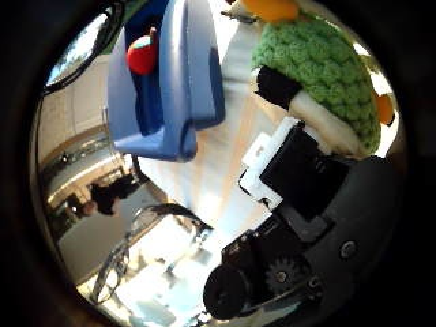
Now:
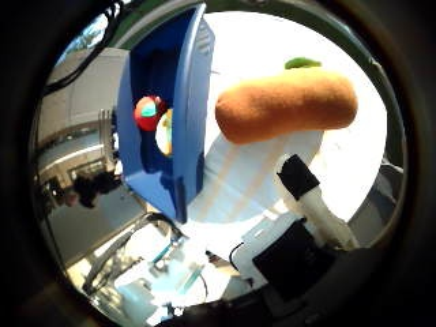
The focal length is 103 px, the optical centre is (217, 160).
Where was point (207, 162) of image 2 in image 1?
[226, 70]
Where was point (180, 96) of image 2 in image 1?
moved
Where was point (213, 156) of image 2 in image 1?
[234, 56]
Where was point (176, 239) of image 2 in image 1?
[199, 233]
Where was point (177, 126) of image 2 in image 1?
moved
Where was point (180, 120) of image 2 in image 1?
moved
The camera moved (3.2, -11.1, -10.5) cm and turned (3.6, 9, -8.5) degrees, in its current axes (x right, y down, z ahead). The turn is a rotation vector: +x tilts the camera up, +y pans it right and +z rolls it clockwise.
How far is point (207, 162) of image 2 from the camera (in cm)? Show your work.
In image 1: (226, 70)
Lens distortion: too large to triangulate
Depth by eye ≈ 21.8 cm
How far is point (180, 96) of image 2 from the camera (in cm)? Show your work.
In image 1: it moved, so can't triangulate
Depth by eye ≈ 9.5 cm
